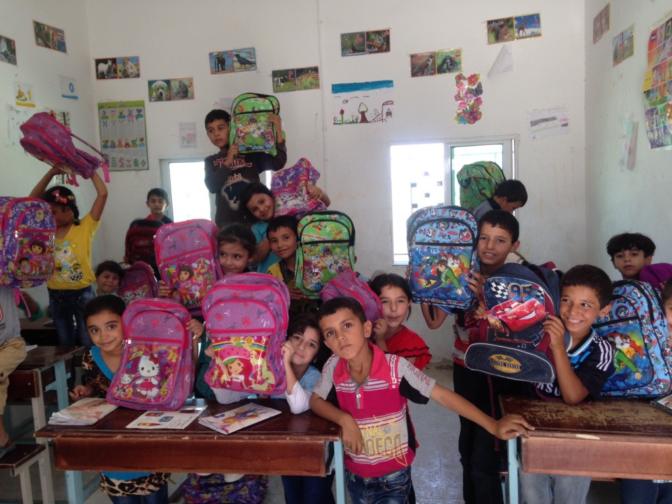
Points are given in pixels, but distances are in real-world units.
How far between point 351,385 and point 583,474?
828 millimetres

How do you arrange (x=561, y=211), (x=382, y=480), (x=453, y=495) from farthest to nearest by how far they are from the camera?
(x=561, y=211)
(x=453, y=495)
(x=382, y=480)

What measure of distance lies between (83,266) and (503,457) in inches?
111

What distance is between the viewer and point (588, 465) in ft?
5.39

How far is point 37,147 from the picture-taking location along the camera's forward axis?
2.69 m

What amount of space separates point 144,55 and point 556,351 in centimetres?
464

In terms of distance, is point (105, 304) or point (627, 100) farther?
point (627, 100)

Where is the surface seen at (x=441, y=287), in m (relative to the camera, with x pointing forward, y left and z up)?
(2.08, -0.44, -0.15)

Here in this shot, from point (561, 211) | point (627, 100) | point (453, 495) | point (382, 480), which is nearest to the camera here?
point (382, 480)

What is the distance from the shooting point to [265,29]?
4633 mm

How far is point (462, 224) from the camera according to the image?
2.09 m

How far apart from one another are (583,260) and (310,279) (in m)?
3.01

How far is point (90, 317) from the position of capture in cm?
218

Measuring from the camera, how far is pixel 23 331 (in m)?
3.54

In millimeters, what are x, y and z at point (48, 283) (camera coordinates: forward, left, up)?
(3439, 1980, -215)

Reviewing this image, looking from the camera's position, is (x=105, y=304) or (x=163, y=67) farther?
(x=163, y=67)

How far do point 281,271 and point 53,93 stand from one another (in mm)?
3183

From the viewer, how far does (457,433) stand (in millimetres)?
3375

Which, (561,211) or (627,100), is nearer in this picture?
(627,100)

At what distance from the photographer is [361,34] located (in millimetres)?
4504

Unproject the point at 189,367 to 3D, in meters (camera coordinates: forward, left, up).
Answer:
(2.07, 0.61, -0.48)

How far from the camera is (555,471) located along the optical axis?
5.46ft

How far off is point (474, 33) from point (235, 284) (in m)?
3.47
